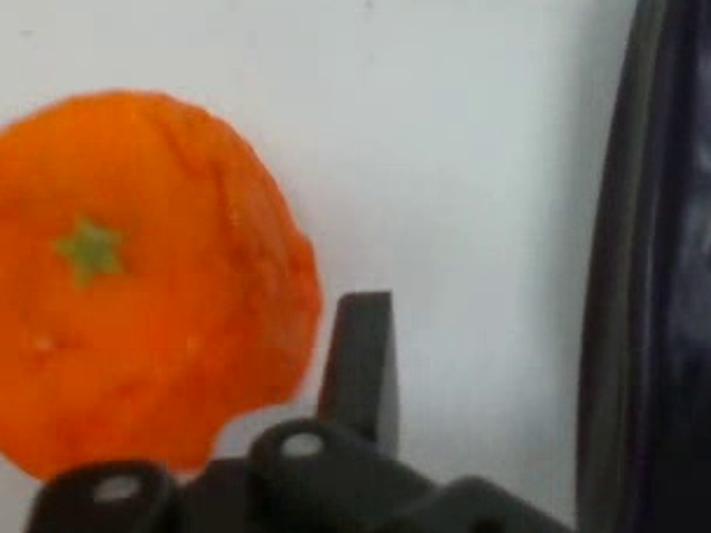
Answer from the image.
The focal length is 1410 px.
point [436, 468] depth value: 24.9 cm.
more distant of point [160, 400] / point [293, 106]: Point [293, 106].
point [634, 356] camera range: 22.3 cm.
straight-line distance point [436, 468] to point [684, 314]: 5.4 cm.
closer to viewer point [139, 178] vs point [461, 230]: Point [139, 178].
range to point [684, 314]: 22.2 cm.
